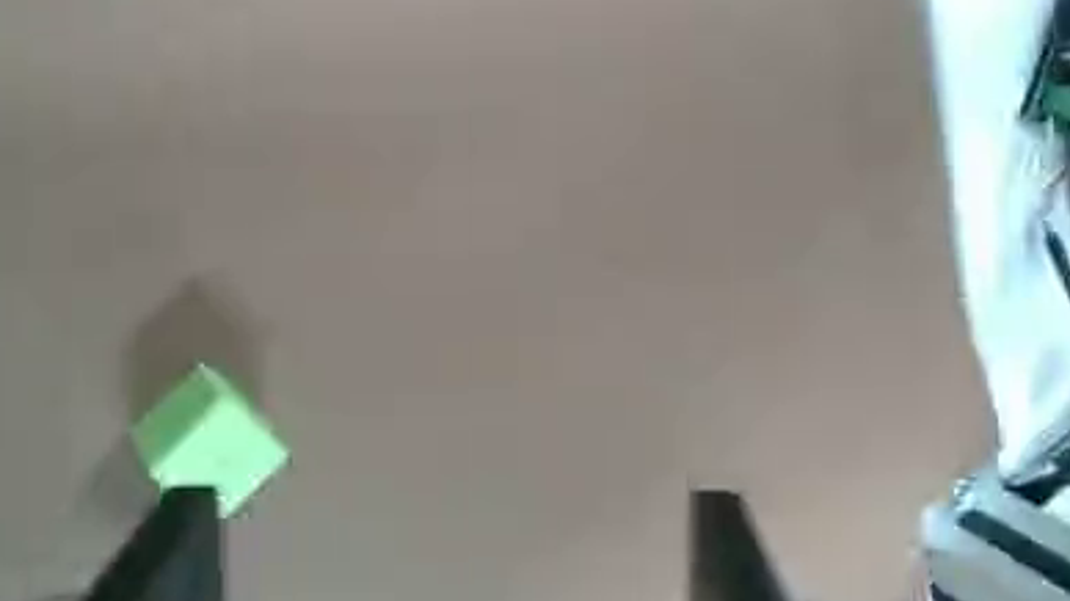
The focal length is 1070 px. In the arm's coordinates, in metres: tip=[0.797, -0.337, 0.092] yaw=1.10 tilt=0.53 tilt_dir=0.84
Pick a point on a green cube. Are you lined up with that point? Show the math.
Green cube: pixel (210, 436)
Where the gripper would land: (292, 333)
Gap right in the picture ≈ -0.024 m
Gap up in the picture ≈ -0.006 m
Picture right, in the arm's axes = (cos(yaw), sin(yaw)) = (cos(1.10), sin(1.10)) = (0.454, 0.891)
Picture up, in the arm's axes = (-sin(yaw), cos(yaw)) = (-0.891, 0.454)
Move = gap right * picture right + gap up * picture up = -0.024 * (0.454, 0.891) + (-0.006) * (-0.891, 0.454) = (-0.006, -0.024) m
New position = tip + move = (0.797, -0.337) + (-0.006, -0.024) = (0.791, -0.361) m
Length of the move = sqrt((-0.006)^2 + (-0.024)^2) = 0.025 m
Lined up (within 0.02 m)? 0.025 >= 0.02, so no
